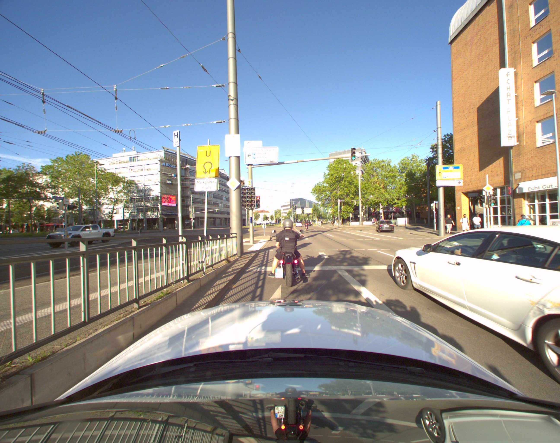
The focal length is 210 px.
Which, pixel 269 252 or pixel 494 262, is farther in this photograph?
pixel 269 252

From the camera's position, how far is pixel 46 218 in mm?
77992

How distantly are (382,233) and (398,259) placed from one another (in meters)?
19.7

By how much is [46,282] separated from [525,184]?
82.7ft

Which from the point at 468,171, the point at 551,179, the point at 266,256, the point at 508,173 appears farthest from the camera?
the point at 468,171

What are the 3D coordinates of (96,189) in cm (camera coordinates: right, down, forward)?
(-4672, -761, 5207)

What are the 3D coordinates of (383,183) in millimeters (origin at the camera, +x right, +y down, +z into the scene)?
(28708, -10561, 60520)

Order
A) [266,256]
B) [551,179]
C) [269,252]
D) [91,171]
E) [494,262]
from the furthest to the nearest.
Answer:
[91,171] > [551,179] > [269,252] > [266,256] > [494,262]

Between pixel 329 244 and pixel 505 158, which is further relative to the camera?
pixel 505 158

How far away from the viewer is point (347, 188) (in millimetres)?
59622

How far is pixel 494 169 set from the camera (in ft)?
57.5

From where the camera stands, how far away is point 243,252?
8.92m

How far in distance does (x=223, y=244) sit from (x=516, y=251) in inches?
256

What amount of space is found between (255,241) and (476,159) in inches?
838

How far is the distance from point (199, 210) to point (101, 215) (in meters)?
31.0

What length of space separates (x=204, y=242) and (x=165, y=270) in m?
13.8

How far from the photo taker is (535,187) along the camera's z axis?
14324 millimetres

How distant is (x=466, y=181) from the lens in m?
20.3

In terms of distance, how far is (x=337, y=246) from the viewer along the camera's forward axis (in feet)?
40.3

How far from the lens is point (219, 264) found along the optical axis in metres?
5.82

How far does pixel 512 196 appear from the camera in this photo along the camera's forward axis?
16.0 m

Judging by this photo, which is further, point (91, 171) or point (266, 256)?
point (91, 171)

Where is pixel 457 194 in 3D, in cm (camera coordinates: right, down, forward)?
(1774, -259, 2138)
